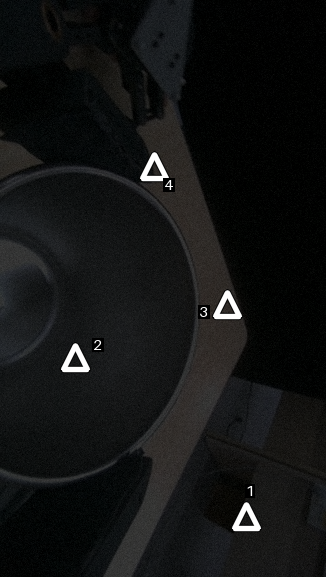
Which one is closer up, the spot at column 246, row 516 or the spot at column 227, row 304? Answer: the spot at column 227, row 304
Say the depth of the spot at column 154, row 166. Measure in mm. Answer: approx. 408 mm
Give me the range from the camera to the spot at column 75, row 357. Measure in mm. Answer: approx. 107 mm
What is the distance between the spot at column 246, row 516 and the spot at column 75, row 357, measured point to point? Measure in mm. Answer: approx. 1686 mm
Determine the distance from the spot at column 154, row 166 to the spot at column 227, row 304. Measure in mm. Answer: approx. 294 mm
